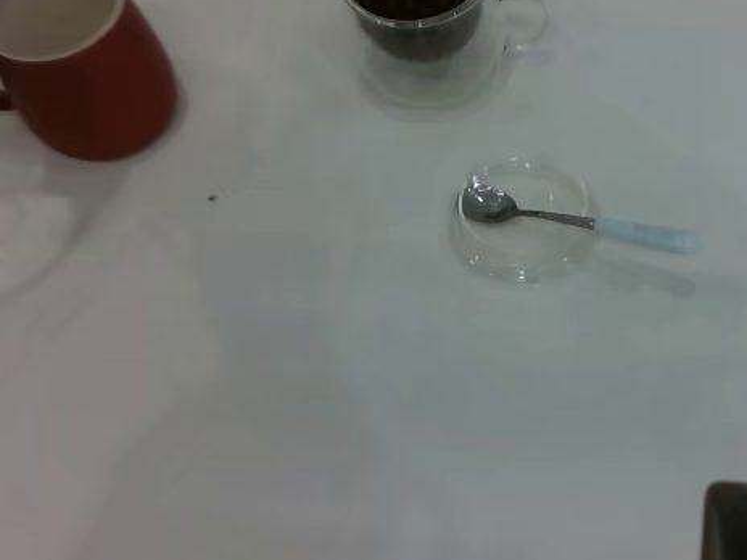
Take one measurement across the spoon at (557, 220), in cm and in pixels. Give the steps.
Physical size: about 13.8 cm
Opposite edges: (459, 198), (695, 252)
Apparent size = sqrt((695 - 459)^2 + (252 - 198)^2) = 242 px
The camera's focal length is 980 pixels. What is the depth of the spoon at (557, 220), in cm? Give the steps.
Distance from the camera = focal length * physical size / apparent size = 980 * 13.8 / 242 = 55.9 cm
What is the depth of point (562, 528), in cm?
47.3
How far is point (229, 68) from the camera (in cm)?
64.1
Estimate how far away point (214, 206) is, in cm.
58.2
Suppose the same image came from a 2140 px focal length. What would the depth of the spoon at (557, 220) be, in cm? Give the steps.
Distance from the camera = focal length * physical size / apparent size = 2140 * 13.8 / 242 = 122.0 cm
